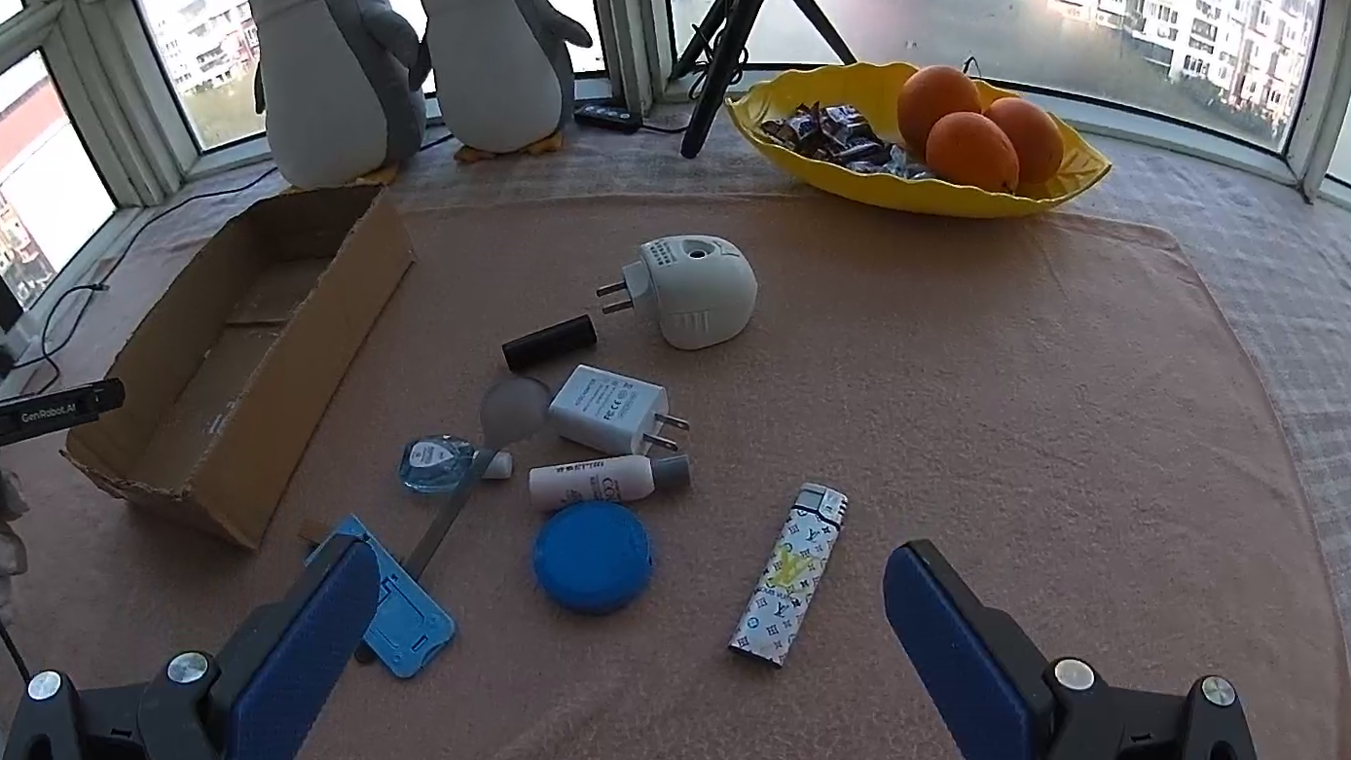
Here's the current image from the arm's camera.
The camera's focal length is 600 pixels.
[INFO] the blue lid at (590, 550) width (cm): 5.0
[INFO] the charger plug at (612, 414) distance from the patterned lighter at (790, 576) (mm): 109
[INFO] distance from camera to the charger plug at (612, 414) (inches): 11.0
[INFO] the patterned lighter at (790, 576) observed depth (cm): 22.6
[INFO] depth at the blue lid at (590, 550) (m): 0.242
